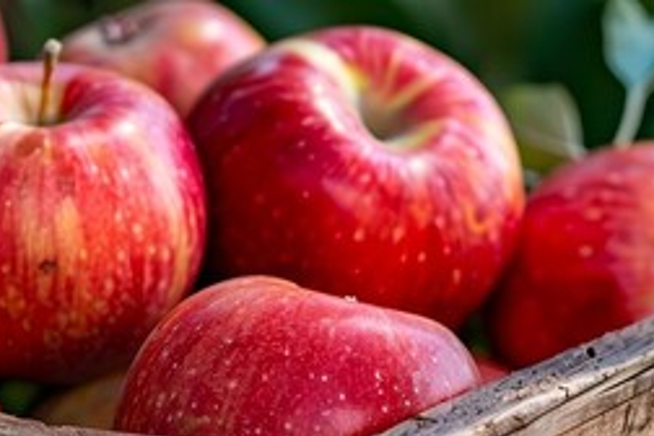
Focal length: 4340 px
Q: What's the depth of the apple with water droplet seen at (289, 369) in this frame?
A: Roughly 37.4 in
